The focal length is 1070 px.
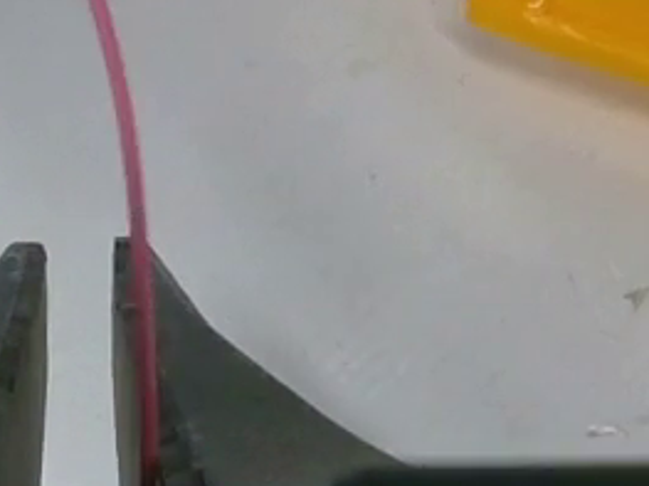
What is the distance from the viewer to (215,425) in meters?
0.084

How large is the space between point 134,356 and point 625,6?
0.486 ft

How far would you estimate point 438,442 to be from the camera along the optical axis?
23.9cm

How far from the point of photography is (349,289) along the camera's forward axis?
0.810 feet

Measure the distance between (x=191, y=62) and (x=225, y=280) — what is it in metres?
0.055

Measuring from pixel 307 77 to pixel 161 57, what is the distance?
0.037 meters

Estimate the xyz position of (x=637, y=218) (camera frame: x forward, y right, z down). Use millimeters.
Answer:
(246, 64, -6)

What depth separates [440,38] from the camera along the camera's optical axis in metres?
0.258

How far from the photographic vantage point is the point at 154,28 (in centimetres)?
26.5

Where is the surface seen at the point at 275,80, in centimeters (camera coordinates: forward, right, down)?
(25.9, -1.2, -3.9)

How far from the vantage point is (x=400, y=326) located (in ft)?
0.802

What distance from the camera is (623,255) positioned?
0.245 meters

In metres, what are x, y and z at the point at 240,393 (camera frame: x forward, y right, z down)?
(0.092, -0.007, 0.013)

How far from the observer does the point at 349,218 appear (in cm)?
25.0

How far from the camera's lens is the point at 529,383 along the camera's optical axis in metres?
0.240

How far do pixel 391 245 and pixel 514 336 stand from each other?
0.032 meters

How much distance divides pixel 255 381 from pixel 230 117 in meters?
0.169
